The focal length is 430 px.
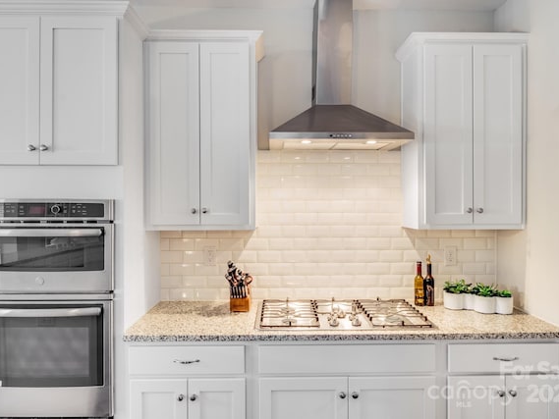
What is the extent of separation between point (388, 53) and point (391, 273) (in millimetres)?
1419

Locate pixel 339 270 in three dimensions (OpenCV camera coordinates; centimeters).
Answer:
(39, 39, 277)

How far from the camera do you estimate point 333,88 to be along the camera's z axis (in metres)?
2.52

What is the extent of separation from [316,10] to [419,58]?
67 centimetres

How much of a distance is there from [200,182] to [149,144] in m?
0.35

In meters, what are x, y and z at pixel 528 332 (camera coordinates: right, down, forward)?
(1.21, 0.60, 2.08)

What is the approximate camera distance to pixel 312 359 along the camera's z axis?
2.10 meters

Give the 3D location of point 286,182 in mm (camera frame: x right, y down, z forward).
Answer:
(44, -175, 2757)

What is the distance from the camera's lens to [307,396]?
210 centimetres

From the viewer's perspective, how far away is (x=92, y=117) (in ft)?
6.97

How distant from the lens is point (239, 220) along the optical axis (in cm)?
243

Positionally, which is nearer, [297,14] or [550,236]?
[550,236]

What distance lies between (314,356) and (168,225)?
1.07m

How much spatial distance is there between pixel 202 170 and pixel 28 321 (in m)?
1.13

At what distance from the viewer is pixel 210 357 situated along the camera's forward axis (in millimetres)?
2100

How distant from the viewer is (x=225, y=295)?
2.78 meters

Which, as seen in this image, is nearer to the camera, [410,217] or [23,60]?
[23,60]

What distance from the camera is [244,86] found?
2432 mm

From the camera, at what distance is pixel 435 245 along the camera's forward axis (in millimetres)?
2774

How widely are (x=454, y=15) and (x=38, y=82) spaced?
2483 millimetres
